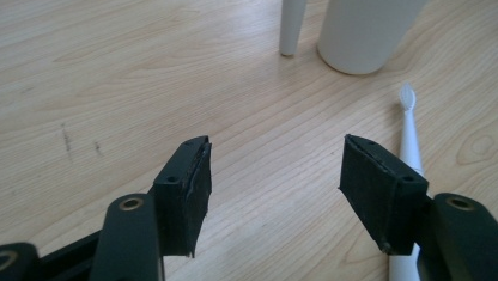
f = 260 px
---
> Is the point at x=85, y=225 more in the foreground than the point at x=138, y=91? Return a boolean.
True
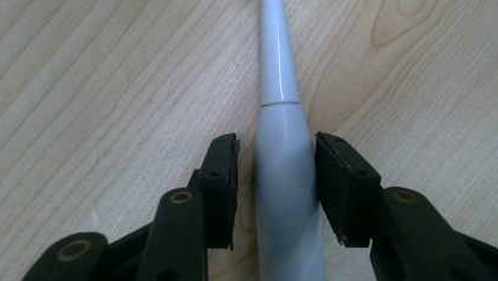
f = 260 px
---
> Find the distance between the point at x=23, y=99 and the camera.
Approximately 10.9cm
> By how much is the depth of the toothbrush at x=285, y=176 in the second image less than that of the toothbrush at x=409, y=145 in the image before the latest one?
11.1cm
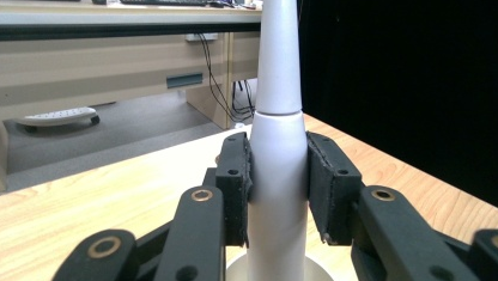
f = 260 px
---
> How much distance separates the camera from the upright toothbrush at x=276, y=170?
Approximately 9.2cm
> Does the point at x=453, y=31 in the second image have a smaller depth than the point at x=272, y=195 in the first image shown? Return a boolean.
True
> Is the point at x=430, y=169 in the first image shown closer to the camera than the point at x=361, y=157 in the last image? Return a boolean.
True
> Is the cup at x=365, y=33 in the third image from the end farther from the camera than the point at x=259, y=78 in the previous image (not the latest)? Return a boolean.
True
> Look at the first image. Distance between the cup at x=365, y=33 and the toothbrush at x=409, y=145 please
Approximately 9.7cm
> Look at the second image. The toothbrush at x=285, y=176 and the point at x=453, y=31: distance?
Approximately 10.2cm
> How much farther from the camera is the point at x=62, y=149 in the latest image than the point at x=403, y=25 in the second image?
133.3cm
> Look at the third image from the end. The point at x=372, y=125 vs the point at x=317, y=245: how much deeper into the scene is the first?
Approximately 4.7cm
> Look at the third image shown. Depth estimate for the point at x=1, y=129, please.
Approximately 146.2cm
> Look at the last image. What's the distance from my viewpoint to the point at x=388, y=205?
Approximately 6.6cm
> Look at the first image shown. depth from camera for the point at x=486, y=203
Approximately 18.9cm
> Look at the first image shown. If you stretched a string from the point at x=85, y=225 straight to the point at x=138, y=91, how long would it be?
Approximately 12.0cm
